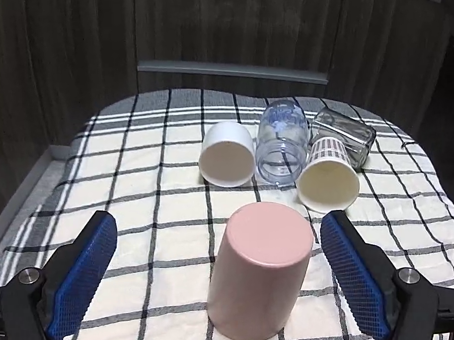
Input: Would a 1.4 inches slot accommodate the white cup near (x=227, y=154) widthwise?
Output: no
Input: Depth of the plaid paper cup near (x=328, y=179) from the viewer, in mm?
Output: about 333 millimeters
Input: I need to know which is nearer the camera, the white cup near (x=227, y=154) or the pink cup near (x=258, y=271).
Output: the pink cup
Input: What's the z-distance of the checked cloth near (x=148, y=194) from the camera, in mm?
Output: about 356 millimeters
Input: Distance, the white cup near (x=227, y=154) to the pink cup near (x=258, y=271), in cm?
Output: about 20 centimeters
